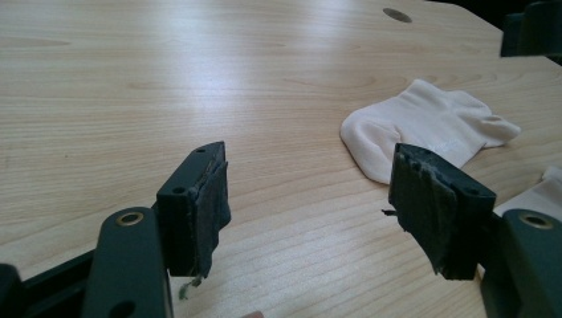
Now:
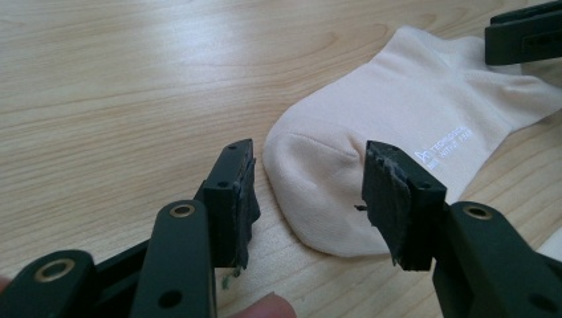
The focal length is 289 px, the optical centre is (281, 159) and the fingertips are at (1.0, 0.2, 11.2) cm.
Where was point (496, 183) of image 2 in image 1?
[476, 172]
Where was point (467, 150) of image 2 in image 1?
[459, 151]
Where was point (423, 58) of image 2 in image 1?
[431, 99]
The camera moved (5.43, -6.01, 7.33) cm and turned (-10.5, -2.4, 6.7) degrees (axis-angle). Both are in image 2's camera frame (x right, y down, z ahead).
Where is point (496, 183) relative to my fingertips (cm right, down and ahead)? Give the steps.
Match in image 1: (476, 172)
Lens distortion: small
Corrected for the turn = (476, 172) rotated by (10.5, 2.4, -6.7) degrees = (495, 94)
Shift in y = 94 - 183 = -89 px
Pixels from centre = 94 - 159 = -65 px
Depth = (focal length × move down - pixels from centre × move ahead) / shift = (289 × (-6.01) - (-65) × 7.33) / (-89) = (-1736.89 - (-476.45)) / (-89) = -1260.44 / (-89) = 14.2 cm
Right of the camera = (x - centre x) × depth / focal length = (496 - 281) × 14.2 / 289 = 10.6 cm
Down from the camera = (y - centre y) × depth / focal length = (183 - 159) × 14.2 / 289 = 1.2 cm
From the fingertips = (right, down, depth) - fingertips = (10.6, 1.2, 14.2) - (1.0, 0.2, 11.2) = (9.6, 1.0, 3.0) cm
Is that point where the fingertips would close? no
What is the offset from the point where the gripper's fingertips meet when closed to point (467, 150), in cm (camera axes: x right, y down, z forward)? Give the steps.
Match in image 1: (459, 151)
Lens distortion: small
Corrected for the turn = (459, 151) rotated by (10.5, 2.4, -6.7) degrees = (476, 73)
Shift in y = 73 - 150 = -77 px
Pixels from centre = 73 - 159 = -86 px
Depth = (focal length × move down - pixels from centre × move ahead) / shift = (289 × (-6.01) - (-86) × 7.33) / (-77) = (-1736.89 - (-630.38)) / (-77) = -1106.51 / (-77) = 14.4 cm
Right of the camera = (x - centre x) × depth / focal length = (467 - 281) × 14.4 / 289 = 9.3 cm
Down from the camera = (y - centre y) × depth / focal length = (150 - 159) × 14.4 / 289 = -0.4 cm
From the fingertips = (right, down, depth) - fingertips = (9.3, -0.4, 14.4) - (1.0, 0.2, 11.2) = (8.3, -0.6, 3.2) cm
Is that point where the fingertips would close? no
